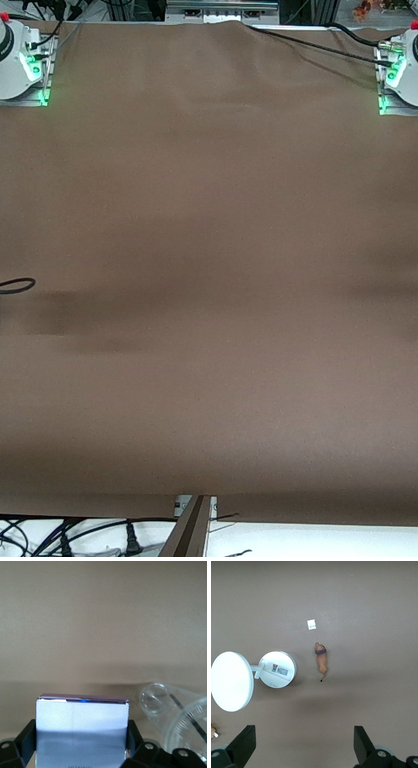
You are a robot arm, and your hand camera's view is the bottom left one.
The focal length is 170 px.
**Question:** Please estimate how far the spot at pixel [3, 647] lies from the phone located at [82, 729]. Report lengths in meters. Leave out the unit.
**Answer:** 0.220

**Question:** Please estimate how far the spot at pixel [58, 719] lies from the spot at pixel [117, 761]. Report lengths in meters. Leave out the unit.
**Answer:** 0.059

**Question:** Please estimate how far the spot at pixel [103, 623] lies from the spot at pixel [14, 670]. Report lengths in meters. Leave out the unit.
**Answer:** 0.172

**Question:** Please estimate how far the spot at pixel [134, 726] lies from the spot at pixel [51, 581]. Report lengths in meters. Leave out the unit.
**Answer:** 0.251

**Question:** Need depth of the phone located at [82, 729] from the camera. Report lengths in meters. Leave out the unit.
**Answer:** 0.131

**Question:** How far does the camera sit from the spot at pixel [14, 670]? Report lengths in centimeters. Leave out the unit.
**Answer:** 27.7

